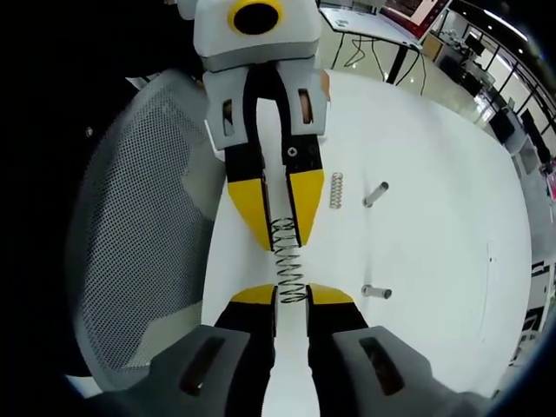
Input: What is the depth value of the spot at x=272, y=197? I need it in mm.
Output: 260 mm
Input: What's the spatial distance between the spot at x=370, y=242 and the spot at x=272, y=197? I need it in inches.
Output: 6.0 in
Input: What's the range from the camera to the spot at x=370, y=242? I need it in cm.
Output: 23.4 cm
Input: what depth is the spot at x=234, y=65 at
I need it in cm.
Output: 9.3 cm
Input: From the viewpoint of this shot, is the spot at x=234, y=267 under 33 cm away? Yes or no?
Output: yes
